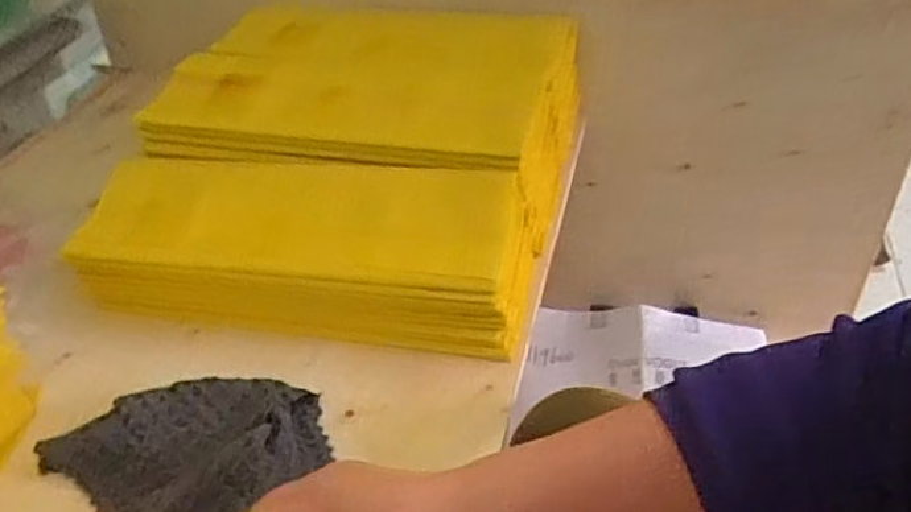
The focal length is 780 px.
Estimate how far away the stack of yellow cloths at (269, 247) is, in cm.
65.8
